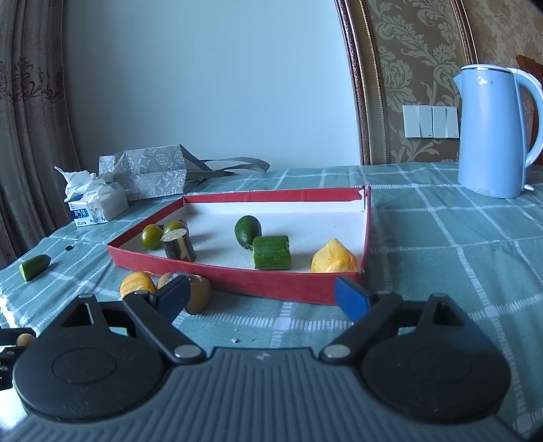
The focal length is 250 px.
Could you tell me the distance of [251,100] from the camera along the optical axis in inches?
28.59

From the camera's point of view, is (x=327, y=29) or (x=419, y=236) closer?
(x=419, y=236)

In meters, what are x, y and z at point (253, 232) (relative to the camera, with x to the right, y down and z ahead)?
(-0.021, 0.013, 0.289)

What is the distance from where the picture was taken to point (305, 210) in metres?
0.364

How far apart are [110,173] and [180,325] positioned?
0.516 metres

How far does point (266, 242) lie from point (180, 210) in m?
0.245

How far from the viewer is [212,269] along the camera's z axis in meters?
0.215

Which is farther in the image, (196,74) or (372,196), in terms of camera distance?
(196,74)

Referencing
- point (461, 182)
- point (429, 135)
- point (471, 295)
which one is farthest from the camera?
point (429, 135)

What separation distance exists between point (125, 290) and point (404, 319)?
242mm

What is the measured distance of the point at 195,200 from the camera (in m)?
0.435

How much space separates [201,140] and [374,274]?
29.99 inches

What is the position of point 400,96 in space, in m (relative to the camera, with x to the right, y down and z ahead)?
(0.341, -0.324, 0.550)

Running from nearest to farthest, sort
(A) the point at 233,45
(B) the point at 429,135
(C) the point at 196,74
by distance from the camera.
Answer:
(B) the point at 429,135 → (A) the point at 233,45 → (C) the point at 196,74

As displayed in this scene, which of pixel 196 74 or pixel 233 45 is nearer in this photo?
pixel 233 45

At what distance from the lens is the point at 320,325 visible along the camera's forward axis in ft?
0.587

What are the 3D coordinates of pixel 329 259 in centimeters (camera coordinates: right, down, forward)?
(4.9, 3.3, 21.1)

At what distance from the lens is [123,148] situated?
905mm

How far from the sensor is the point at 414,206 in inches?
13.16

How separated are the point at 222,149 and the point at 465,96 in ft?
2.367

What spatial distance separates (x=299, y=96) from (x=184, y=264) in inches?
25.08

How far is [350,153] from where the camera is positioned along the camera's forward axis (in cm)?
71.9

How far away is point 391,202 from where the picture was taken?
362 millimetres
